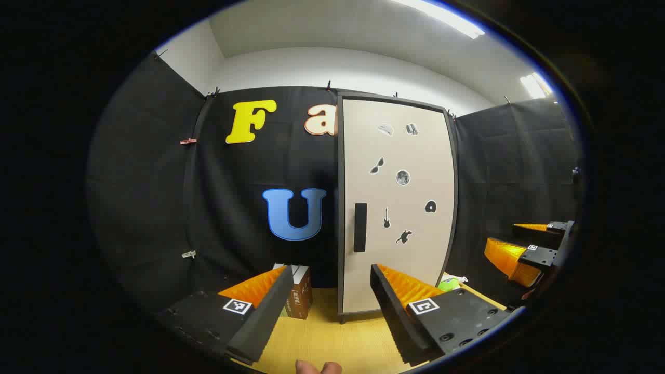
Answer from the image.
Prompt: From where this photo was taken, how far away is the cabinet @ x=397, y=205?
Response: 436 millimetres

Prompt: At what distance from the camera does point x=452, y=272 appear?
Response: 886 millimetres

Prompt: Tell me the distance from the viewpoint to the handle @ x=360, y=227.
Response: 407 millimetres

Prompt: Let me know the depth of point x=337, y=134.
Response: 446 millimetres

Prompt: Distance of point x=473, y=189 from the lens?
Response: 917 millimetres

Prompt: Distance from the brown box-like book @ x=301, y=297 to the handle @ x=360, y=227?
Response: 418 millimetres

